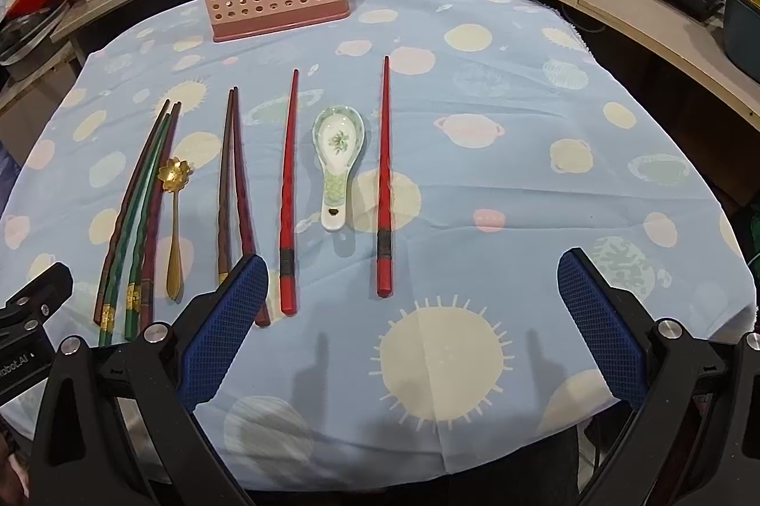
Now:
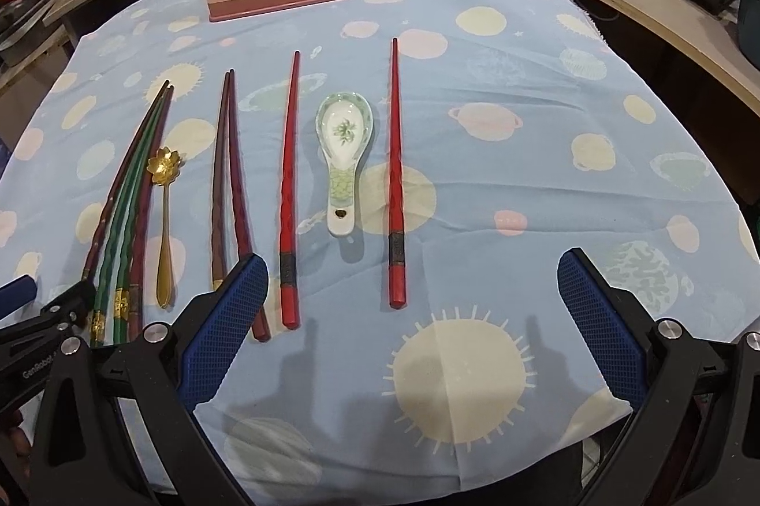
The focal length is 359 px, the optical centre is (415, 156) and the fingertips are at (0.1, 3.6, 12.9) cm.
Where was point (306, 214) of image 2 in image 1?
[303, 214]
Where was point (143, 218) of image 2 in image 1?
[154, 221]
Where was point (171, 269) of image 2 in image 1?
[180, 265]
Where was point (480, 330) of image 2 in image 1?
[460, 316]
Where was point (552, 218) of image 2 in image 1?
[531, 216]
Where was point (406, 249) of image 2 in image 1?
[392, 245]
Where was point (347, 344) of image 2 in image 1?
[339, 329]
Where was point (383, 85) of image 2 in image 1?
[374, 99]
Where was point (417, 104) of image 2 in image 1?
[405, 116]
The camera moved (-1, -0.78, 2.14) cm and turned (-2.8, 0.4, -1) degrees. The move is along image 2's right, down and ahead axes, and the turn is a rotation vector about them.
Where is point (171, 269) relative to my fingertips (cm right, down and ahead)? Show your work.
Match in image 1: (180, 265)
Lens distortion: large, but it has little effect on this depth
With the camera's turn undone = (180, 265) rotated by (2.8, -0.4, 1) degrees = (178, 242)
Shift in y = 242 − 269 = -27 px
Pixels from centre = 242 − 156 = 86 px
Depth = (focal length × move down − pixels from centre × move ahead) / shift = (359 × (-0.78) − 86 × 2.14) / (-27) = (-280.02 − 184.04) / (-27) = -464.06 / (-27) = 17.2 cm
Right of the camera ≈ -14.7 cm
Down from the camera ≈ 6.8 cm
From the fingertips = (right, down, depth) − fingertips = (-14.7, 6.8, 17.2) − (0.1, 3.6, 12.9) = (-14.8, 3.2, 4.3) cm
Would closing now pinch that exact spot? no
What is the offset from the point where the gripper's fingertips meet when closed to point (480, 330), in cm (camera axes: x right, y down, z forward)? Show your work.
Match in image 1: (460, 316)
Lens distortion: too large to triangulate
Estimated depth ≈ 15.5 cm
Right of the camera ≈ 3.1 cm
Down from the camera ≈ 8.3 cm
From the fingertips = (right, down, depth) − fingertips = (3.1, 8.3, 15.5) − (0.1, 3.6, 12.9) = (3.0, 4.7, 2.6) cm
Would closing now pinch that exact spot? no
